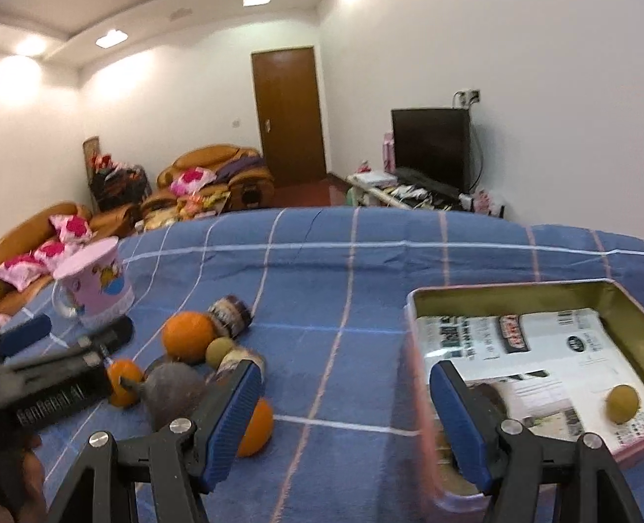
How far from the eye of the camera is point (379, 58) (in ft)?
7.036

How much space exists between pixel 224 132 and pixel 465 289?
14.014ft

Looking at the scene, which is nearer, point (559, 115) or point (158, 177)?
point (559, 115)

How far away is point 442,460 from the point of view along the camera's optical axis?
13.0 centimetres

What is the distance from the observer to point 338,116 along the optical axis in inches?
140.44

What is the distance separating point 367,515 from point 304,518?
0.032 m

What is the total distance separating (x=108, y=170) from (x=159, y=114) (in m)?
1.042

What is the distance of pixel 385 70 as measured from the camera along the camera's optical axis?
2112mm

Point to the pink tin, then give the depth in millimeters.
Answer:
(444, 494), 81 millimeters

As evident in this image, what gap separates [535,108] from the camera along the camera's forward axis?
923 mm

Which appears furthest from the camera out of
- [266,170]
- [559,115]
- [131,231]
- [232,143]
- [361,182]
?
[232,143]

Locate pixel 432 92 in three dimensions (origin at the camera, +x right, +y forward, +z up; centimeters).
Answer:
(67.6, 163.0, 109.8)

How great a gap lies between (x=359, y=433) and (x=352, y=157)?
138.31 inches

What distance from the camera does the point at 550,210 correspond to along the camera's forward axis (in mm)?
1002

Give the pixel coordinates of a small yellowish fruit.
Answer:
[624, 403]

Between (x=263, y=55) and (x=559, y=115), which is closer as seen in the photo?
(x=559, y=115)

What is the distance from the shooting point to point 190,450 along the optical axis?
64mm

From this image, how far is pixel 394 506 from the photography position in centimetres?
11.2

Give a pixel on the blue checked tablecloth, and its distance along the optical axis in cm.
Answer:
(340, 439), 15.5 cm

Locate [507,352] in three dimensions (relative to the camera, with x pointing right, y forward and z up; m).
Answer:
(0.139, 0.190, -0.067)
